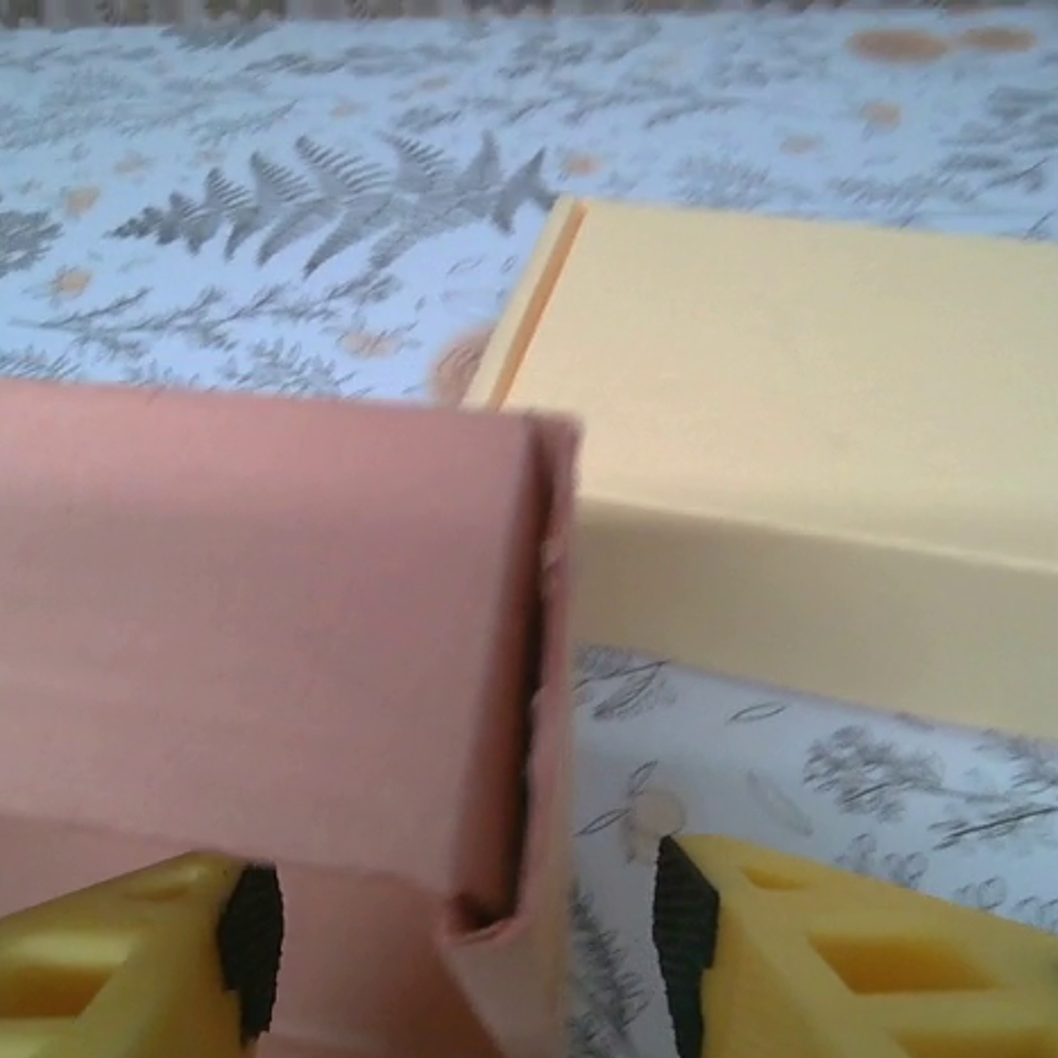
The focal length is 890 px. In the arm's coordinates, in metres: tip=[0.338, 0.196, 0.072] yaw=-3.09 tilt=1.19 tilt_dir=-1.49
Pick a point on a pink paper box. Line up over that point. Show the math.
Pink paper box: at (137, 590)
Where the gripper would land: (471, 880)
Offset right in the image ≈ -0.022 m
Offset up in the image ≈ 0.006 m
Image right, in the arm's axes = (cos(yaw), sin(yaw)) = (cos(-3.09), sin(-3.09)) = (-0.999, -0.052)
Image up, in the arm's axes = (-sin(yaw), cos(yaw)) = (0.052, -0.999)
Move = offset right × image right + offset up × image up = -0.022 × (-0.999, -0.052) + 0.006 × (0.052, -0.999) = (0.022, -0.005) m
Goal = tip + move = (0.338, 0.196) + (0.022, -0.005) = (0.360, 0.191) m
Length of the move = √(0.022² + (-0.005)²) = 0.023 m
Lined up already (within 0.02 m)? 0.023 ≥ 0.02, so no
